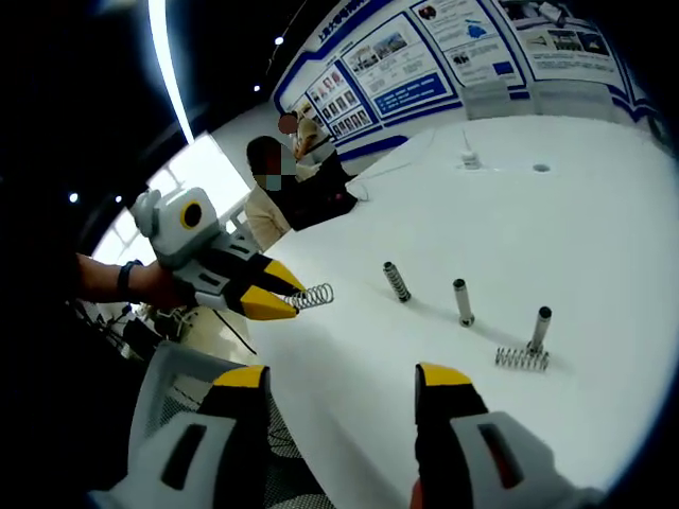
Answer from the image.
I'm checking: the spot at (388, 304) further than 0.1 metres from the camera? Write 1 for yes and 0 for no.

1

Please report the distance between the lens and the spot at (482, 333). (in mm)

178 millimetres

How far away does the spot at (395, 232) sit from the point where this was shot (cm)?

39.5 centimetres

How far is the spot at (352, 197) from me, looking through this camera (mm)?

615 millimetres

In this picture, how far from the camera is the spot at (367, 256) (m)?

0.387 metres

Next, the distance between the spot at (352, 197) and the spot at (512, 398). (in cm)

59.0 centimetres

